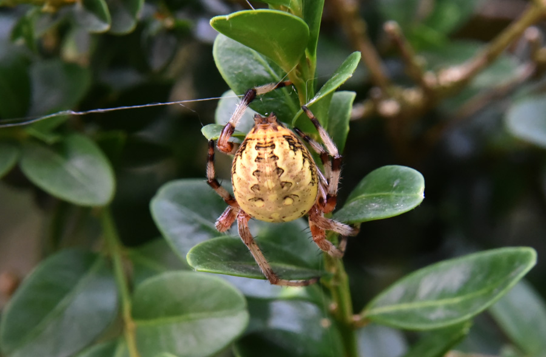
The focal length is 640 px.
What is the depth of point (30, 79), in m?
0.106
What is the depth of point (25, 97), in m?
0.104
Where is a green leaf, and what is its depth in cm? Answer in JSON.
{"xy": [450, 289], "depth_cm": 8.8}
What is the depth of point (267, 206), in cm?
9.1
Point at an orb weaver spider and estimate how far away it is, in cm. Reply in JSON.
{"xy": [278, 181], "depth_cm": 9.0}
